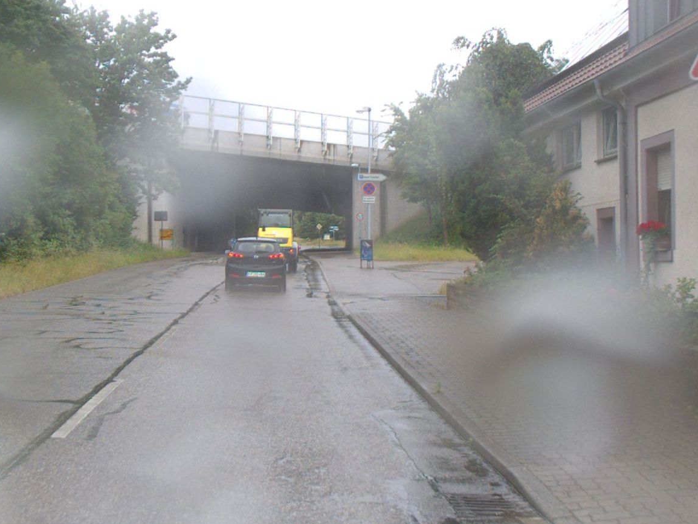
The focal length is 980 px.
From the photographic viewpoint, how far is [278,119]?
75621 mm

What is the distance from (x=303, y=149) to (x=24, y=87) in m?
46.5

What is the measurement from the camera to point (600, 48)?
5.83 metres

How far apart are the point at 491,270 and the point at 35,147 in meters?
17.7

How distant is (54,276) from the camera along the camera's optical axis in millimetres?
28524

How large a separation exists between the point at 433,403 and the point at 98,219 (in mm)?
39789

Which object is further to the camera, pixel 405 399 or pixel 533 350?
pixel 533 350

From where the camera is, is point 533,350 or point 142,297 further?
point 142,297

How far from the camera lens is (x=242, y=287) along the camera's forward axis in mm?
26962

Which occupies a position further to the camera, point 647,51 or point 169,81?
point 169,81

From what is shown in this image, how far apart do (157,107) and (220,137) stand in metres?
15.7

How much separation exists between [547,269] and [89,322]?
769cm

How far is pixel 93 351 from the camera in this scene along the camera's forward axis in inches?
482

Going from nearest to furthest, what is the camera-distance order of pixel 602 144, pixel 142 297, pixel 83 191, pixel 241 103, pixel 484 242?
pixel 602 144 < pixel 484 242 < pixel 142 297 < pixel 83 191 < pixel 241 103

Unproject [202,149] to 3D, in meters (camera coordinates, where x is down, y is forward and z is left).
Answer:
(-7.97, 71.79, 10.93)

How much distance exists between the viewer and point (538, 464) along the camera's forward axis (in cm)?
642

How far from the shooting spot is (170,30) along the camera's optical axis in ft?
199

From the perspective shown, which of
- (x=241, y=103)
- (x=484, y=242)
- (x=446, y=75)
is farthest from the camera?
(x=241, y=103)

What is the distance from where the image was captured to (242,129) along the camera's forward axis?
73514mm

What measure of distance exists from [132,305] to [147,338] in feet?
20.6

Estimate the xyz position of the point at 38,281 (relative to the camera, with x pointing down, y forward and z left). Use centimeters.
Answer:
(51, 2603, 845)

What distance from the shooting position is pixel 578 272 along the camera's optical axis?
15749 millimetres

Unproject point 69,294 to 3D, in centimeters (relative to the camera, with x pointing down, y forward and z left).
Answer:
(77, 2323, 677)
